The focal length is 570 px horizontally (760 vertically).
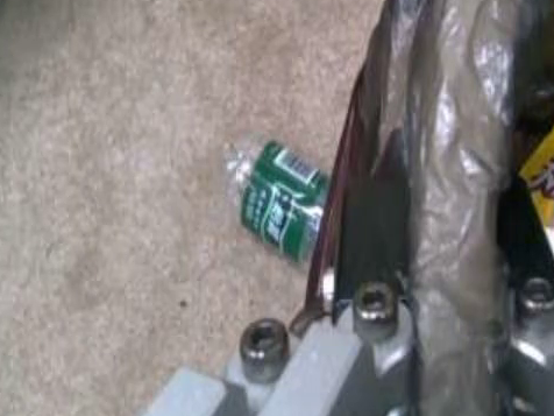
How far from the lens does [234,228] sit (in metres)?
0.489

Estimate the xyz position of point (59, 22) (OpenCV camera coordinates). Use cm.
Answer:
(-21.6, -14.2, 60.8)

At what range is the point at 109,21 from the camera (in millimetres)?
604

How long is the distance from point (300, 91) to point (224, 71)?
0.255ft

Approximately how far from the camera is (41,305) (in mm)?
473

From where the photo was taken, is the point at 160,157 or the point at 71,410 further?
the point at 160,157

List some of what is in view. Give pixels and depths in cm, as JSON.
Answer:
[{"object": "green-labelled plastic bottle", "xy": [283, 198], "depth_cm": 45.2}]

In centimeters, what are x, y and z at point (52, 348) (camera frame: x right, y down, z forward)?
(-16.1, 7.6, 45.7)

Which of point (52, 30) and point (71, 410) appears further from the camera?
point (52, 30)

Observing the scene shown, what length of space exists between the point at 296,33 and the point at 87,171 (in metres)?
0.218

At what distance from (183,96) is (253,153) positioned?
0.109 meters

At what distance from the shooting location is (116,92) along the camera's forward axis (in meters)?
0.563

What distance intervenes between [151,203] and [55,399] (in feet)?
0.432

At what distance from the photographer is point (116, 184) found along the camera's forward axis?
0.516 meters

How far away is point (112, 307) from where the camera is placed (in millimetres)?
467

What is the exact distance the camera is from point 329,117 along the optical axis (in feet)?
1.743

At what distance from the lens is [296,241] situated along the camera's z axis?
45.3 cm
